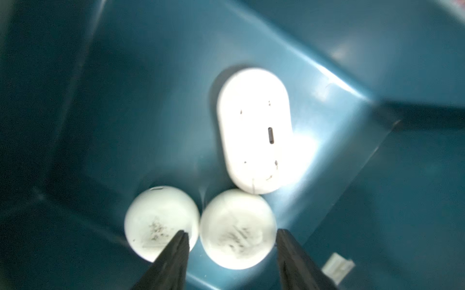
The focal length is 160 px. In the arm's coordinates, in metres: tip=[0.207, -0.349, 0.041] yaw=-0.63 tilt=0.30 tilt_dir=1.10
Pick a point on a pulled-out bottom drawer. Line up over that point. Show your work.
Pulled-out bottom drawer: at (151, 113)
Spot straight below the gripper: (232, 227)
Offset right in the image ≈ -0.056 m
Offset up in the image ≈ 0.067 m
Image right, in the arm's axes = (cos(yaw), sin(yaw)) = (cos(-0.63), sin(-0.63)) = (0.808, -0.589)
Image up, in the arm's axes = (-sin(yaw), cos(yaw)) = (0.589, 0.808)
Move = offset right * image right + offset up * image up = -0.056 * (0.808, -0.589) + 0.067 * (0.589, 0.808) = (-0.006, 0.087) m
New position = tip + move = (0.207, -0.349) + (-0.006, 0.087) = (0.201, -0.262) m
Distance to move = sqrt((-0.006)^2 + 0.087^2) = 0.087 m
Lined up before moving (within 0.02 m)? 0.087 >= 0.02, so no
